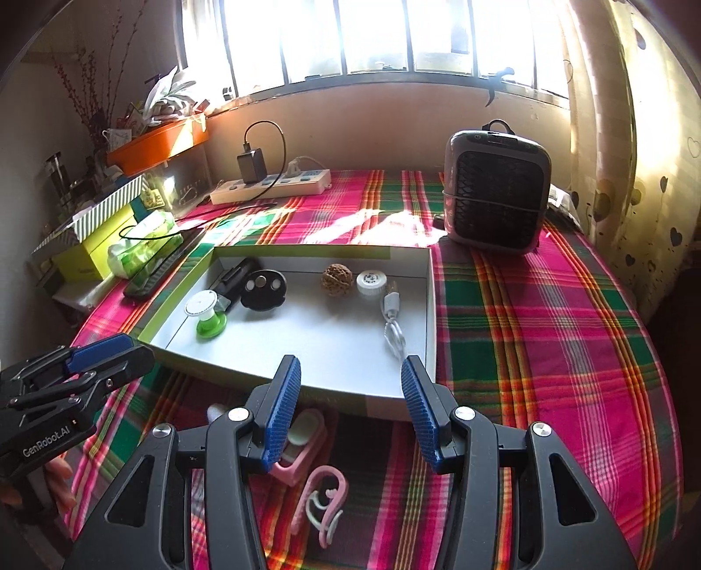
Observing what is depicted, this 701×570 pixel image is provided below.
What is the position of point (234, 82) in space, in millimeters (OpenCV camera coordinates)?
(-282, -522, 468)

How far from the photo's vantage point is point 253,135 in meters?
0.549

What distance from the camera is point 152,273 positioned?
12.72 inches

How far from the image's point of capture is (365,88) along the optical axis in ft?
1.453

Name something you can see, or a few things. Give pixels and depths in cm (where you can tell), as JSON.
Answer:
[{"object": "white round cap", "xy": [371, 283], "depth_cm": 23.1}, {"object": "grey heater", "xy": [495, 193], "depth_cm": 22.9}, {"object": "pink case", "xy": [302, 443], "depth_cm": 13.5}, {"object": "green spool", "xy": [207, 314], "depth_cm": 21.8}, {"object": "white cable", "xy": [394, 324]}, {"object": "brown walnut-like ball", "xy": [337, 279], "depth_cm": 23.3}]

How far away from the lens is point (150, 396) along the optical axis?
7.21 inches

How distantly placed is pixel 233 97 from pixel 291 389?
0.716 metres

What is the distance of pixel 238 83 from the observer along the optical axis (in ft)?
1.555

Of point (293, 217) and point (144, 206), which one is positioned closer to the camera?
point (293, 217)

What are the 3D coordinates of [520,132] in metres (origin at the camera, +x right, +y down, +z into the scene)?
(0.365, -0.345, 0.411)

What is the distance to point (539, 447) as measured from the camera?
0.180ft

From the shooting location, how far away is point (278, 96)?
0.484 metres

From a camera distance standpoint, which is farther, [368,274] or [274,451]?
[368,274]

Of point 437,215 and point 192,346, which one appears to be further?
point 437,215

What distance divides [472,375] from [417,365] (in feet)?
0.318

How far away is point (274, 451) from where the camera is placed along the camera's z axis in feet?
0.237

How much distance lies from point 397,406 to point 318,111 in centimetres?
59.0

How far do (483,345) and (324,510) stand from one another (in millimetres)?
164
